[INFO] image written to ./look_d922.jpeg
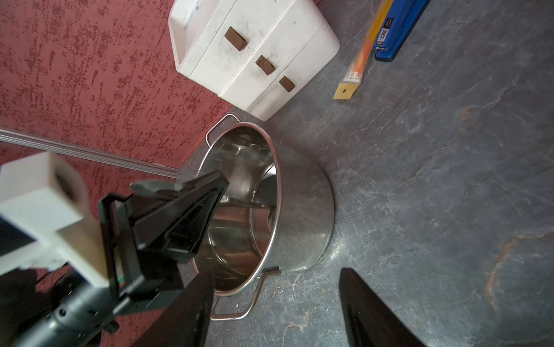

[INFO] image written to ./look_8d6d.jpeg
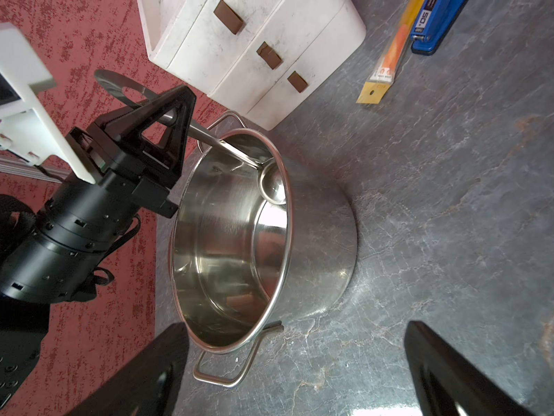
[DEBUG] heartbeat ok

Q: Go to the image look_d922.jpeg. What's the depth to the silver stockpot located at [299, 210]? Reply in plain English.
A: It's roughly 0.275 m from the lens.
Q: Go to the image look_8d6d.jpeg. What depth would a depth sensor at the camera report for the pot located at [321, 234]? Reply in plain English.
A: Around 0.263 m.
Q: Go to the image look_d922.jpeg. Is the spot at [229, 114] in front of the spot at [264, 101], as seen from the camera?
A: nope
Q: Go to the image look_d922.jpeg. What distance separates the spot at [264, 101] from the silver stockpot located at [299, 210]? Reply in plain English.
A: About 0.325 m apart.
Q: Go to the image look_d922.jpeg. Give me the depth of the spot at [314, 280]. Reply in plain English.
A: That's 0.365 m.
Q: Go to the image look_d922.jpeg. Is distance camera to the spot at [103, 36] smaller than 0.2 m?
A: nope
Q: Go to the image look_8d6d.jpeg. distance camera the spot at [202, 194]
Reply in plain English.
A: It's 0.415 m away.
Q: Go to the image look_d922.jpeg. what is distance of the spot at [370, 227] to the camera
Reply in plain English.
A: Depth: 0.320 m.
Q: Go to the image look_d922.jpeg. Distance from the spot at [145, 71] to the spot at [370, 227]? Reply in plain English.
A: About 0.725 m.
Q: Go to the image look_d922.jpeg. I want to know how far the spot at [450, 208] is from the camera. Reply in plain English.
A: The depth is 0.258 m.
